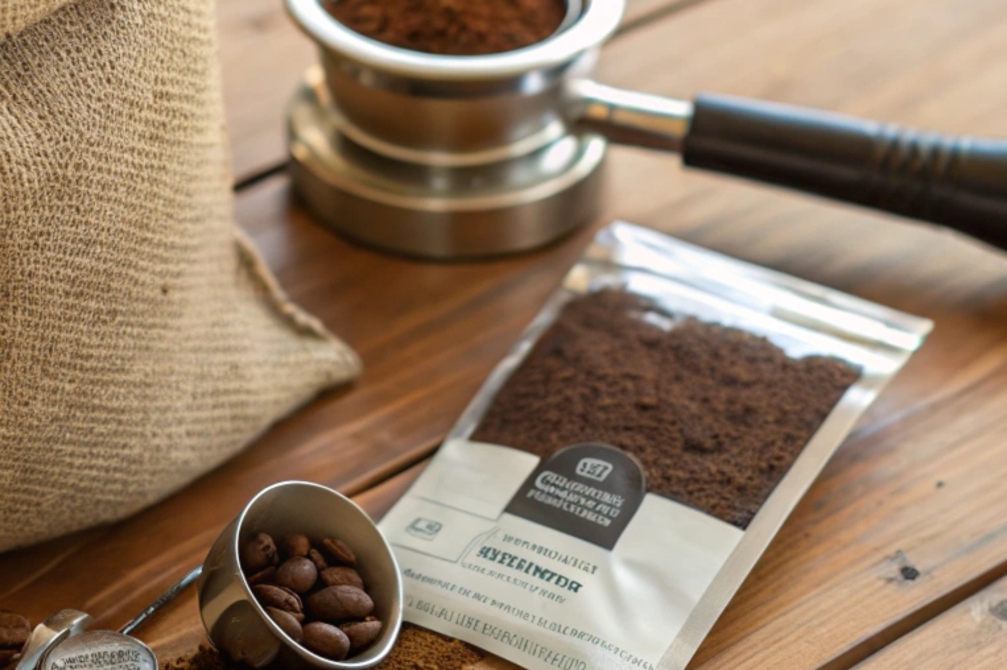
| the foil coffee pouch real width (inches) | 3.1 |
